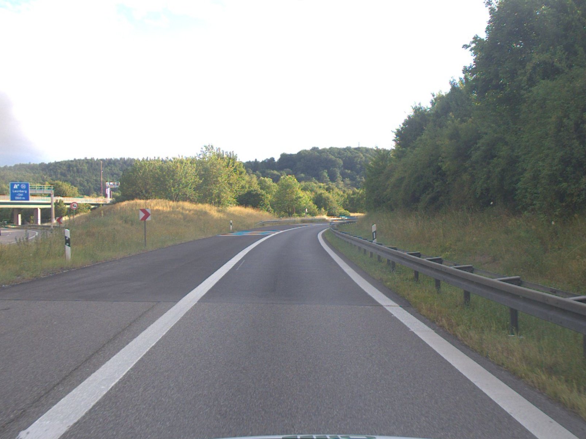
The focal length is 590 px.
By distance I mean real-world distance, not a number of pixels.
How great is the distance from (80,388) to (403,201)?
116ft

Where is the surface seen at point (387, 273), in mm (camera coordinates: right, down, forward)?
(2533, 1381, 15823)

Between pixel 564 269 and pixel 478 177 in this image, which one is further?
pixel 478 177

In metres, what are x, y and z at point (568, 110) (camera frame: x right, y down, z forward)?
(7.89, -2.99, 16.89)

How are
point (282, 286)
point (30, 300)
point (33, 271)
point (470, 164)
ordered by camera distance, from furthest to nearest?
1. point (470, 164)
2. point (33, 271)
3. point (282, 286)
4. point (30, 300)

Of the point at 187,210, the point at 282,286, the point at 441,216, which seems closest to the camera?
the point at 282,286

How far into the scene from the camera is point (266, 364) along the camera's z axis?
6.14 metres

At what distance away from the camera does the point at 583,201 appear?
16382 mm

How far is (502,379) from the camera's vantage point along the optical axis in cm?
565

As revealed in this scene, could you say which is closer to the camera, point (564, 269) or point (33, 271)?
point (564, 269)

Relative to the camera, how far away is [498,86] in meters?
25.6

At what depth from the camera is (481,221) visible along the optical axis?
21740 mm

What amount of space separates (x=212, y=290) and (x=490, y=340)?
635 centimetres

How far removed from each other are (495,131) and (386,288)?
11.0m

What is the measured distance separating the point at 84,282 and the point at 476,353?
374 inches

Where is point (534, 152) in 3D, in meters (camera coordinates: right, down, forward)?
(7.24, -1.91, 17.66)

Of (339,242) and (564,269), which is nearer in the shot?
(564,269)

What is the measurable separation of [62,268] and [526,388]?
44.5 ft

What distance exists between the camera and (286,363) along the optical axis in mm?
6256

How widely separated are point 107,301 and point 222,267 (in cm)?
689

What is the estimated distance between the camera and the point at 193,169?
7610 centimetres

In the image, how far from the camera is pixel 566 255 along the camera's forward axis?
13676 mm

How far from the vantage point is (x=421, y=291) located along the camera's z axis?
11747 millimetres
